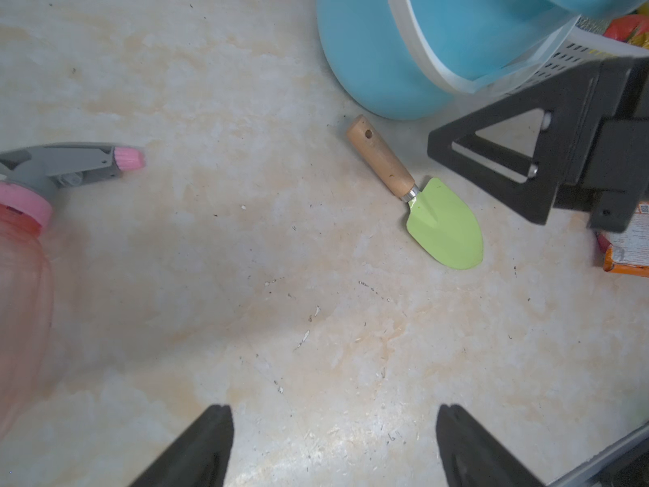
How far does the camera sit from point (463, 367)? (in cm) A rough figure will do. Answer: Roughly 26 cm.
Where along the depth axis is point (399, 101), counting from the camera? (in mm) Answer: Maybe 249 mm.
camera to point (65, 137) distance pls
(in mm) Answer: Approximately 203 mm.
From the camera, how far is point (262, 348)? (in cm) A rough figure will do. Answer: Approximately 21 cm.
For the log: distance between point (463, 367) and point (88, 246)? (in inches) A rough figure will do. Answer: Roughly 13 in.
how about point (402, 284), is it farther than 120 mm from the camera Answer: Yes.
